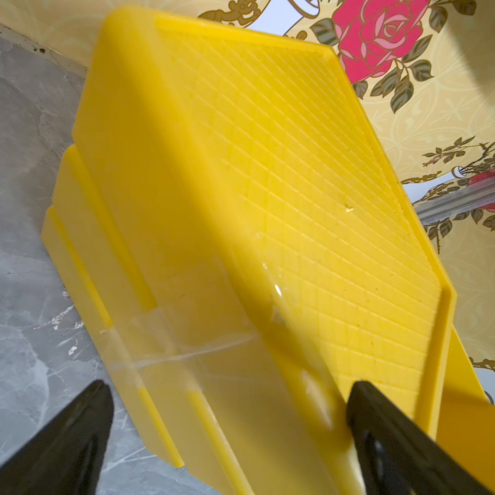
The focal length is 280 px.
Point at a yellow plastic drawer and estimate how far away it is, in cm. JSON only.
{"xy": [233, 225], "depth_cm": 8.9}
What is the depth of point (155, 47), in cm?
9.0
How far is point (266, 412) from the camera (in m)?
0.10
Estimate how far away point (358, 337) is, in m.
0.12
